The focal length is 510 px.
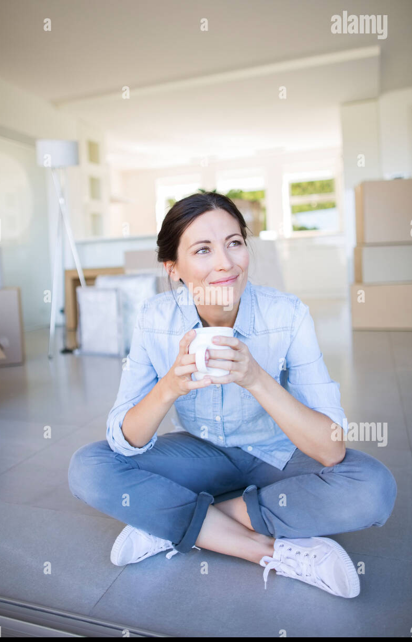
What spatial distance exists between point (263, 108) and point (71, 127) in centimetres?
236

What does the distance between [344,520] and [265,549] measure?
7.2 inches

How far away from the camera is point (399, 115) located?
6183 millimetres

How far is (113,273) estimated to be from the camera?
17.0 ft

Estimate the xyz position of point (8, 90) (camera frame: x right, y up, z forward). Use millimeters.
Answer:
(-1956, 2290, 5047)

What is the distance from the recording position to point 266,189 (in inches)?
368

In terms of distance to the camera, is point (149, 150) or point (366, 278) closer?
point (366, 278)

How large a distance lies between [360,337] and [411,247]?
0.95 meters

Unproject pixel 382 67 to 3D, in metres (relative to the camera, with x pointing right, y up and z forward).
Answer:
(1.89, 2.71, 5.46)

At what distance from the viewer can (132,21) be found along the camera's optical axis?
406 cm

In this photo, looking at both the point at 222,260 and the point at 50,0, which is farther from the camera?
the point at 50,0

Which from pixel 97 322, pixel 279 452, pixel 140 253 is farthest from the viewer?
pixel 140 253

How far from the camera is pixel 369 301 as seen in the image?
4.15 meters

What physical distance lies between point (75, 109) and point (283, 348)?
18.4 ft

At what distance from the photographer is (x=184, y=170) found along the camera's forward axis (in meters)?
9.92

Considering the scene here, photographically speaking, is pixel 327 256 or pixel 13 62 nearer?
pixel 13 62

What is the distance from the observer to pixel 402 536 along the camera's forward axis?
3.92ft

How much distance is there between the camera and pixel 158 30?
4219 millimetres

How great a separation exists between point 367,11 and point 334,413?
4.33 metres

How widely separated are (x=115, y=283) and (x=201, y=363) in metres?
2.91

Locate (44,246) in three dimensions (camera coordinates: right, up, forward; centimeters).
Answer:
(-185, 86, 583)

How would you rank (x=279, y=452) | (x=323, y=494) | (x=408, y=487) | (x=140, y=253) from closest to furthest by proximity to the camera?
(x=323, y=494) → (x=279, y=452) → (x=408, y=487) → (x=140, y=253)

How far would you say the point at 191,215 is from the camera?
1.07 meters
